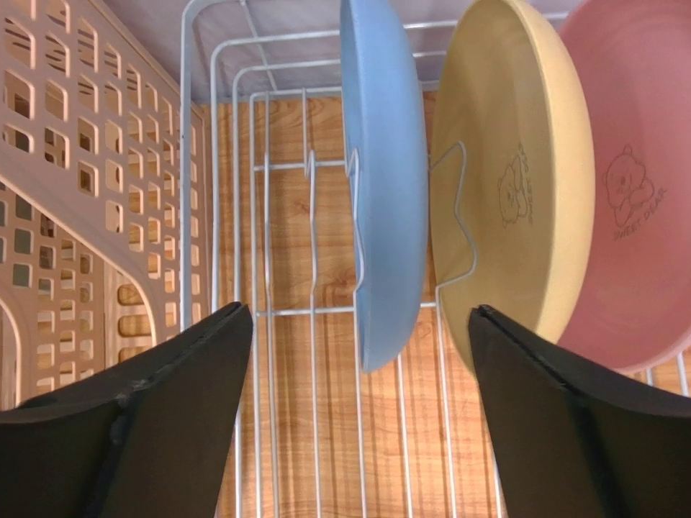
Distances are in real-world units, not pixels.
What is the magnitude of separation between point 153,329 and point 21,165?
0.118m

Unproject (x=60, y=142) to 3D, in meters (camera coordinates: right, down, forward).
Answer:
(-0.120, -0.049, 0.197)

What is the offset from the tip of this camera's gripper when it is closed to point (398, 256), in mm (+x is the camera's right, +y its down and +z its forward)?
(16, -18, 19)

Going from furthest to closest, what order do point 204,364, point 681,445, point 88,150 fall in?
point 88,150 → point 204,364 → point 681,445

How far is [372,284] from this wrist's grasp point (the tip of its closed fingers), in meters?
0.024

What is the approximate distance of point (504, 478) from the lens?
0.369 ft

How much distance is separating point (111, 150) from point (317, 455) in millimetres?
236

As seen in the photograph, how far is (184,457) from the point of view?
9.8 centimetres

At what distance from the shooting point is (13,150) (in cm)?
16.9

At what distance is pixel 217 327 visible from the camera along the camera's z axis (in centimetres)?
12.1

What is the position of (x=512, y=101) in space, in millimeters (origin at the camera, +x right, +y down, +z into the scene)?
(80, -76, 219)

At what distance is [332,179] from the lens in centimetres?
35.7

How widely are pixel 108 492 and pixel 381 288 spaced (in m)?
0.117

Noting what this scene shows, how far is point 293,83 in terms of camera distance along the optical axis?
1.174 feet

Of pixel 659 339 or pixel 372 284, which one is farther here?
pixel 659 339

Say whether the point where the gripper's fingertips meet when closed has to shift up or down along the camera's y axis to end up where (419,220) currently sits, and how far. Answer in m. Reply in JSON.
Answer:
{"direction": "up", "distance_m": 0.031}

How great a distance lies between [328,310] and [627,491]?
0.927ft

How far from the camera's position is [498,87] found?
231 mm

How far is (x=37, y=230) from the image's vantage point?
0.948 feet

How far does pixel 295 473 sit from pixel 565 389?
11.80 inches

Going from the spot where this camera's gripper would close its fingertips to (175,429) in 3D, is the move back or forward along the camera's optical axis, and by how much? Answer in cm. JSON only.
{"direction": "back", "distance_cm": 5.7}

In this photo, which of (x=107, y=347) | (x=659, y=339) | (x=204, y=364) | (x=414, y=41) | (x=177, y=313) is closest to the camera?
(x=204, y=364)

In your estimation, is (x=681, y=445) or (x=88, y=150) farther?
(x=88, y=150)

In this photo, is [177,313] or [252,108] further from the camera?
[252,108]

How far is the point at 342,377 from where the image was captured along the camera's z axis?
0.341 meters

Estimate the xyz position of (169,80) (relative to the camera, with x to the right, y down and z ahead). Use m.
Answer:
(-0.115, -0.117, 0.304)

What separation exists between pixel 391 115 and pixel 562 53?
0.067 m
